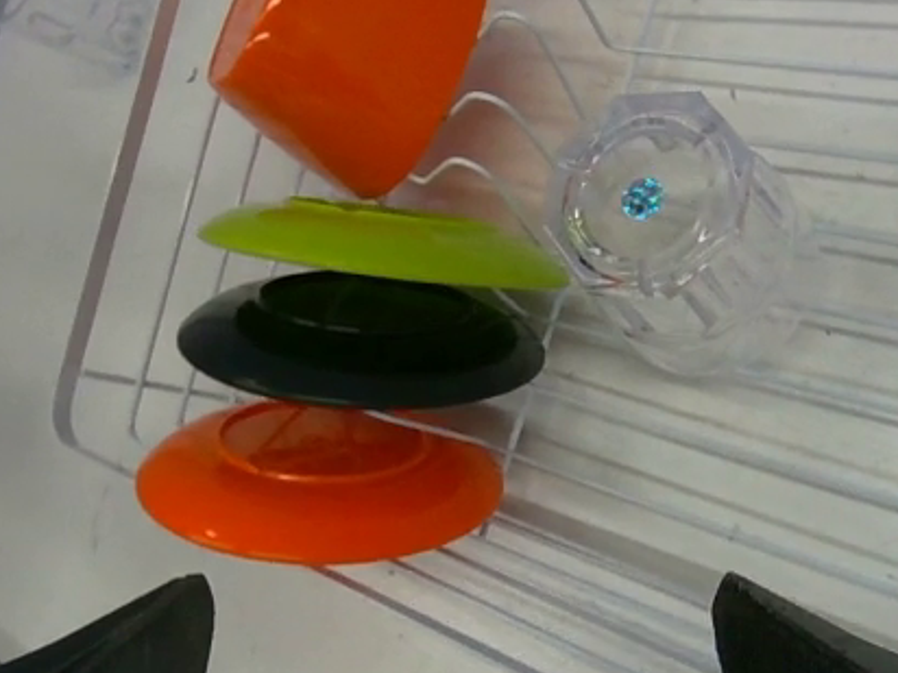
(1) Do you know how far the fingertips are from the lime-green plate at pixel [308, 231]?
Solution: 18.2 centimeters
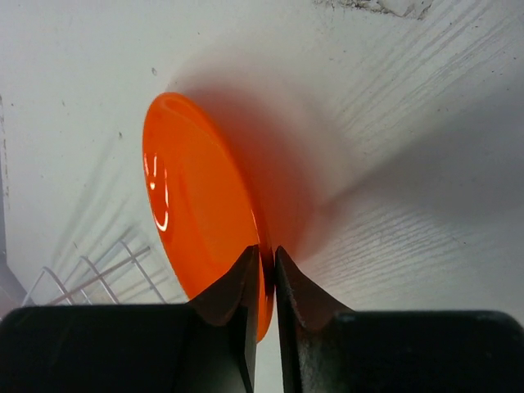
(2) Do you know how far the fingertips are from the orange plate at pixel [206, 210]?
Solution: 6.6 centimeters
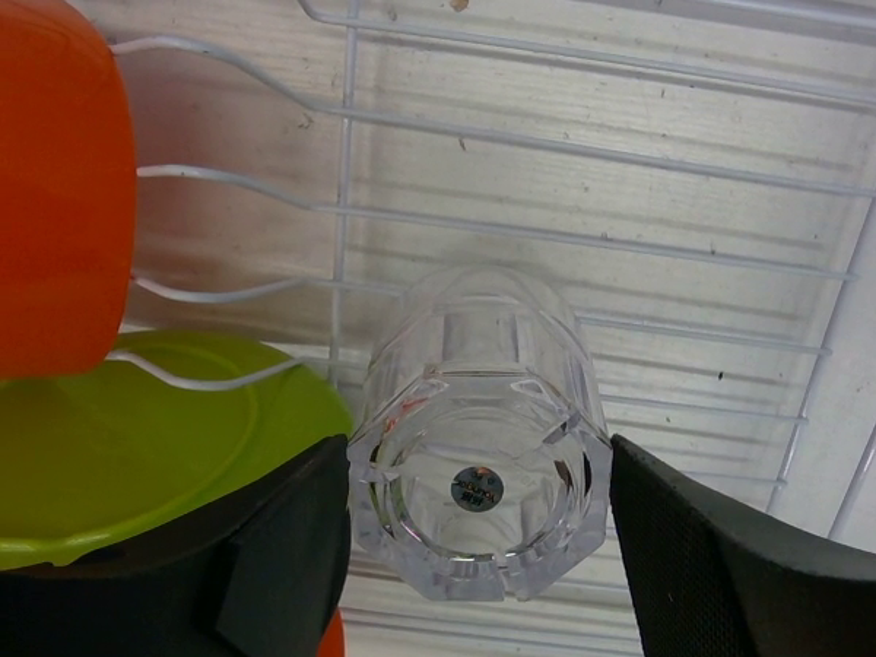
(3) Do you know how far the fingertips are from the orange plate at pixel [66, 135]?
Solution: 12.1 centimeters
